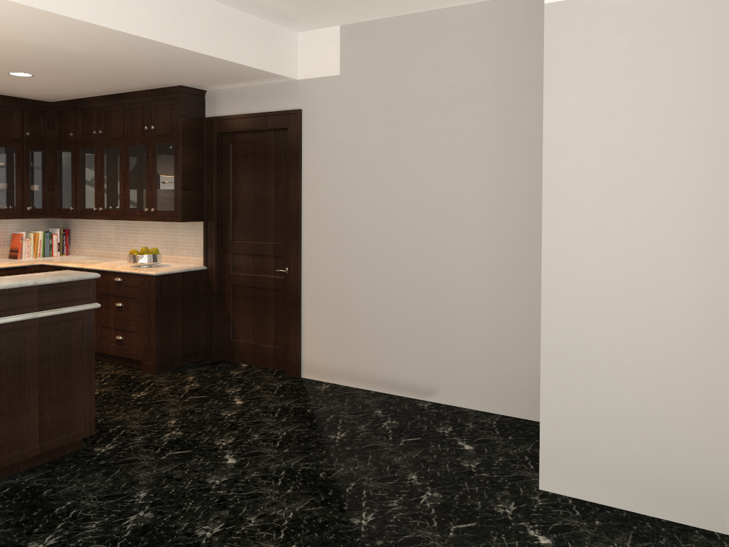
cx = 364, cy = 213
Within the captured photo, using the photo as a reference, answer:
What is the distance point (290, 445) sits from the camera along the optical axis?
396 centimetres

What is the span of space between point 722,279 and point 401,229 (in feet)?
8.07

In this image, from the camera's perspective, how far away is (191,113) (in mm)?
5873

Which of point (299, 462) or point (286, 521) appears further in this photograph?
point (299, 462)

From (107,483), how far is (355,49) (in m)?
3.55

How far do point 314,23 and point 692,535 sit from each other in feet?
13.9

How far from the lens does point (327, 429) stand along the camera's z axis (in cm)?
424

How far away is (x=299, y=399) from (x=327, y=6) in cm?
301

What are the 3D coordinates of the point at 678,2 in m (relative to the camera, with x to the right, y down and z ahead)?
(1.50, -1.01, 2.99)

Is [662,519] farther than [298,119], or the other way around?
[298,119]

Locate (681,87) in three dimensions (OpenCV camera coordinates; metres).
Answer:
(1.51, -0.60, 2.99)

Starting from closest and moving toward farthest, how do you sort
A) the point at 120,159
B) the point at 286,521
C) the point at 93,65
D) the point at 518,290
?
the point at 286,521, the point at 518,290, the point at 93,65, the point at 120,159

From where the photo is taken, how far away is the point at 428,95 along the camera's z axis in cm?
481

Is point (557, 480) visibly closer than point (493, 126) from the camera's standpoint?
Yes

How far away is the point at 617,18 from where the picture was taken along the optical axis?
314 cm

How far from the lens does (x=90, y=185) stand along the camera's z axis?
6.48 meters

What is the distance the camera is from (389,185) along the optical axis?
4999 millimetres

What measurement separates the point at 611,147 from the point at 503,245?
58.8 inches

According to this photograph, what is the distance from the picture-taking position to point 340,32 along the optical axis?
17.1ft

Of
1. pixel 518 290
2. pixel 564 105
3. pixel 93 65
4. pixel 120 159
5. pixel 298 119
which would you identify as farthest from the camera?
pixel 120 159

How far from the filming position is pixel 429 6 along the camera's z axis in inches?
185

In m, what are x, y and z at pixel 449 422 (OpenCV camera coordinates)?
(0.60, 1.45, 4.40)

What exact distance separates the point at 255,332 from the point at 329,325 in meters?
0.92
